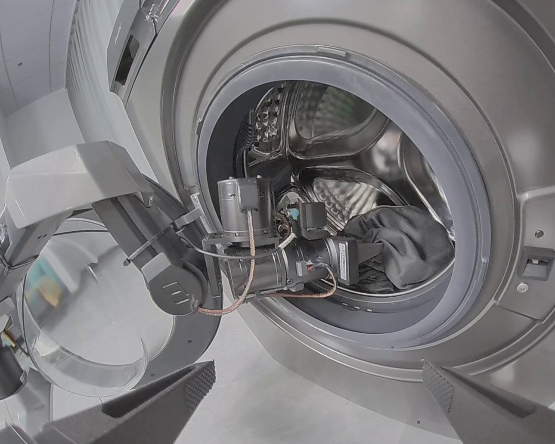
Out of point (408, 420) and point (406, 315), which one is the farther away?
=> point (408, 420)
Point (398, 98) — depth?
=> about 10.1 cm
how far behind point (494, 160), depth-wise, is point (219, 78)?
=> about 10.2 cm
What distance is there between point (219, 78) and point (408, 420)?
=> about 60.5 cm
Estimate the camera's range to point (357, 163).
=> about 43.1 cm
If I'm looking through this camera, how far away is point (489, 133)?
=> about 7.9 cm
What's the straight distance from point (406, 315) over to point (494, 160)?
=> about 20.5 cm
